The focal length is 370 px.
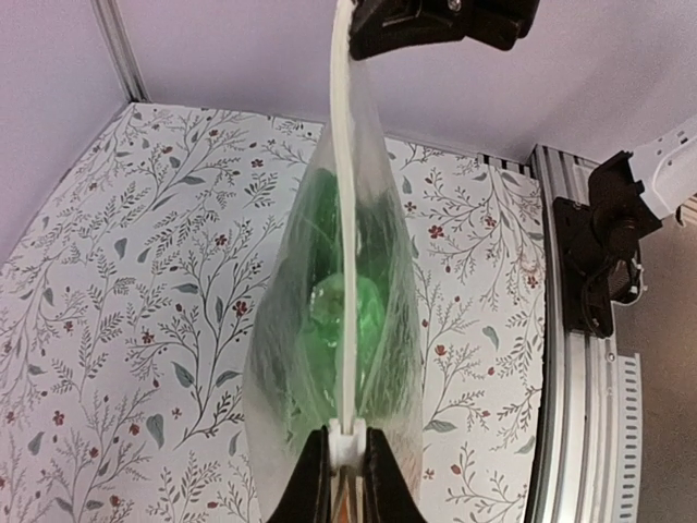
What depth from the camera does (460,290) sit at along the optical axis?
1.268 feet

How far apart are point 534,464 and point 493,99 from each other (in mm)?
477

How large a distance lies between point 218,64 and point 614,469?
0.778m

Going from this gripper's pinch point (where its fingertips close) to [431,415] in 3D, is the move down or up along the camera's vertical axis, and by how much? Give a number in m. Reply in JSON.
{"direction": "down", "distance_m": 0.095}

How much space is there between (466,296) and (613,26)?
16.07 inches

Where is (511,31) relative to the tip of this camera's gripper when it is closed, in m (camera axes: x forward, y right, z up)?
(0.048, 0.078, 0.159)

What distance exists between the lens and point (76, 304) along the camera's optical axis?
35.8cm

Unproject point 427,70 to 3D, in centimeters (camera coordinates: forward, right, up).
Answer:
(47.3, 11.6, 26.4)

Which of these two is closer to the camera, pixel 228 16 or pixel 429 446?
pixel 429 446

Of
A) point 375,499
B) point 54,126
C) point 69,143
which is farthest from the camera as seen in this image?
point 69,143

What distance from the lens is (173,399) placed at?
0.314 meters

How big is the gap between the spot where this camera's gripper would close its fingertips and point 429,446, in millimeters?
252

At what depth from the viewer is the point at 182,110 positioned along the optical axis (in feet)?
1.791

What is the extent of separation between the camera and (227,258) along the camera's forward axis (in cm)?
39.8

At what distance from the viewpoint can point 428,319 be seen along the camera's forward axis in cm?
36.9

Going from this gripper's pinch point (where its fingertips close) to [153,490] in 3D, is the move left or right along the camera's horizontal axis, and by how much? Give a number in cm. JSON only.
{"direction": "left", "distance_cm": 17.8}

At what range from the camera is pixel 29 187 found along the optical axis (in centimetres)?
42.0

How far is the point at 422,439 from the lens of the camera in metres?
0.300

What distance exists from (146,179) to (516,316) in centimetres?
50.4

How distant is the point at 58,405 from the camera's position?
0.295m

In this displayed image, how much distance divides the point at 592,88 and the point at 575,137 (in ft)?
0.309

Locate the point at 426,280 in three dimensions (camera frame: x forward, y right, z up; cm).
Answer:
(39.2, 8.7, -2.6)

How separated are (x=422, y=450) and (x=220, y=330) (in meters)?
0.225

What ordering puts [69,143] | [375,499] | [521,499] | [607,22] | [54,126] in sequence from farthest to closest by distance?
[69,143] > [54,126] > [607,22] > [521,499] > [375,499]

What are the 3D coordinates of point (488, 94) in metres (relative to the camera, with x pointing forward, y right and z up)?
(0.481, 0.209, 0.237)

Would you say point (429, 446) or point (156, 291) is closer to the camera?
point (429, 446)

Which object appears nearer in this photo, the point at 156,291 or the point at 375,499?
the point at 375,499
